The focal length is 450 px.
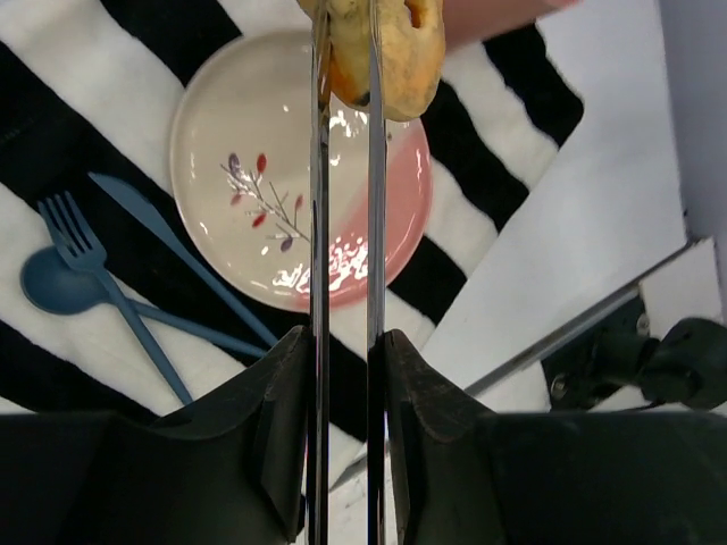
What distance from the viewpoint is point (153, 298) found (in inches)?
11.41

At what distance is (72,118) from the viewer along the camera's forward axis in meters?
0.261

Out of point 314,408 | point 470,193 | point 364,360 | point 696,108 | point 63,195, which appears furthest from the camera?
point 696,108

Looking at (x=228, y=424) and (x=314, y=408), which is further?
(x=314, y=408)

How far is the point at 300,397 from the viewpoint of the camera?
107 mm

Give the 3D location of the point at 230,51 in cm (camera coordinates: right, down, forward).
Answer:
(-9.3, -15.4, 29.9)

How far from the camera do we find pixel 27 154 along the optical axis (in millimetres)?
252

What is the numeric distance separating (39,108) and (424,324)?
31.6 cm

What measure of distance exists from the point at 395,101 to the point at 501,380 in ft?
1.243

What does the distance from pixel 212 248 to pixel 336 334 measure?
0.119m

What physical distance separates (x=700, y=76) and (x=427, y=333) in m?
0.535

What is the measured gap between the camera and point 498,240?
44.4cm

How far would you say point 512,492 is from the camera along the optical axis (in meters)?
0.031

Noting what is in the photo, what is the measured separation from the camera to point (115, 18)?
0.879 feet

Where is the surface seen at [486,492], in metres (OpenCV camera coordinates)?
(0.009, 0.017, 0.035)

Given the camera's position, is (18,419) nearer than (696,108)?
Yes

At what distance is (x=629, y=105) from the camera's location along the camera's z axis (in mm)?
534

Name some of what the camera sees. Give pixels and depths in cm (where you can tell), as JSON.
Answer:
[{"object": "plate", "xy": [227, 136], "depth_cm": 30.4}, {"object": "bagel", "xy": [398, 51], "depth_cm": 14.9}, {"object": "tong blades", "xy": [318, 227]}, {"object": "blue fork", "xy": [68, 227], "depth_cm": 26.4}]
